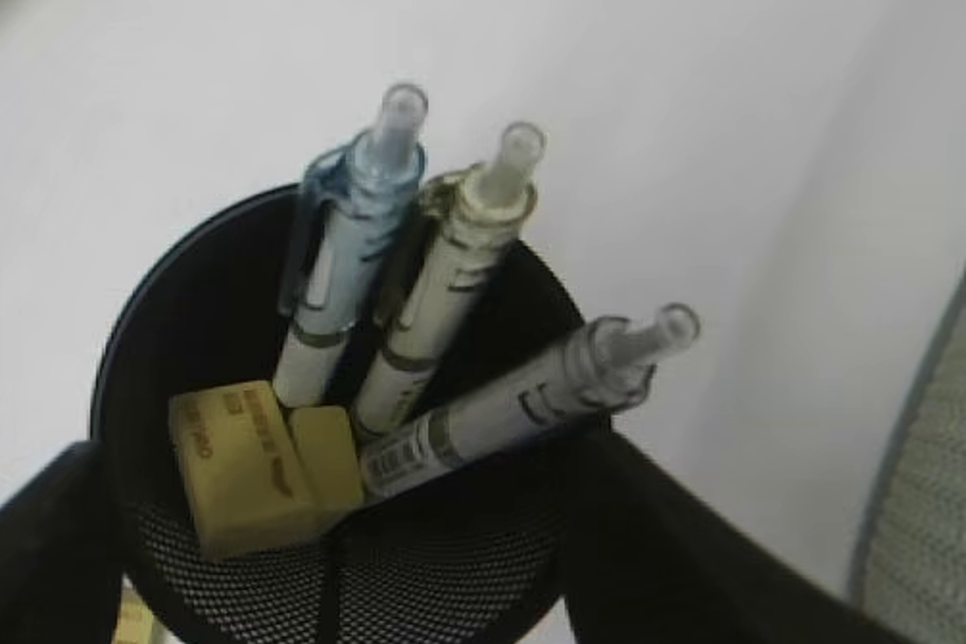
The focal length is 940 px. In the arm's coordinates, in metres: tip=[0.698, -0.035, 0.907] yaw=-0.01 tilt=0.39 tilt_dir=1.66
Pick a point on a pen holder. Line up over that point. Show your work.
Pen holder: at (425, 583)
Spot straight below the gripper: (353, 423)
Error right in the image ≈ 0.014 m
Error up in the image ≈ -0.027 m
Image right, in the arm's axes = (cos(yaw), sin(yaw)) = (cos(-0.01), sin(-0.01)) = (1.000, -0.010)
Image up, in the arm's axes = (-sin(yaw), cos(yaw)) = (0.010, 1.000)
Move = error right * image right + error up * image up = 0.014 * (1.000, -0.010) + (-0.027) * (0.010, 1.000) = (0.014, -0.027) m
Goal = tip + move = (0.698, -0.035) + (0.014, -0.027) = (0.712, -0.062) m
Length of the move = sqrt(0.014^2 + (-0.027)^2) = 0.030 m
Lined up before moving (within 0.02 m)? 0.030 >= 0.02, so no
